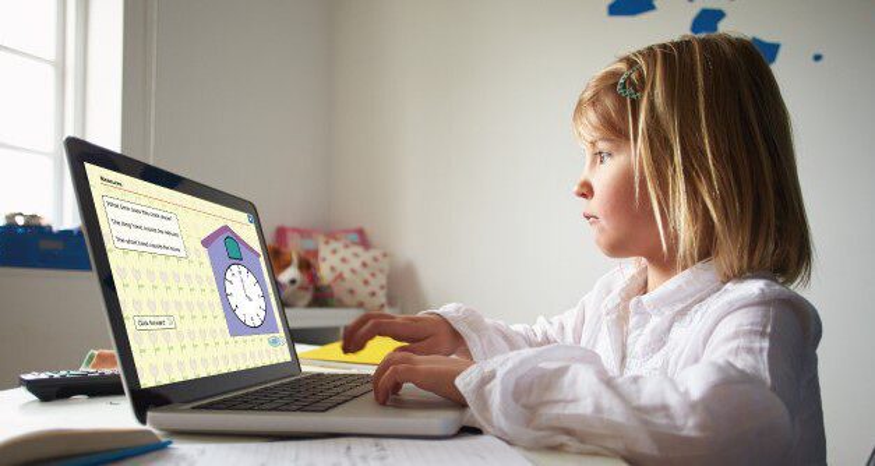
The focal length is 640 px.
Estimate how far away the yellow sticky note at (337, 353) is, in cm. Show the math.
Edge pixels: (299, 357), (403, 344)
Physical span: about 16.0 cm
Span in the image = sqrt((403 - 299)^2 + (357 - 344)^2) = 105 px
Distance from the camera = focal length * physical span / span in the image = 640 * 16.0 / 105 = 97.5 cm
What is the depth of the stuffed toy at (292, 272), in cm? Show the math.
Edge pixels: (288, 248), (303, 307)
Physical span: about 22.2 cm
Span in the image = sqrt((303 - 288)^2 + (307 - 248)^2) = 61 px
Distance from the camera = focal length * physical span / span in the image = 640 * 22.2 / 61 = 232.9 cm
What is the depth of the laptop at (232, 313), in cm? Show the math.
Edge pixels: (69, 137), (370, 434)
Physical span: about 35.2 cm
Span in the image = sqrt((370 - 69)^2 + (434 - 137)^2) = 423 px
Distance from the camera = focal length * physical span / span in the image = 640 * 35.2 / 423 = 53.3 cm
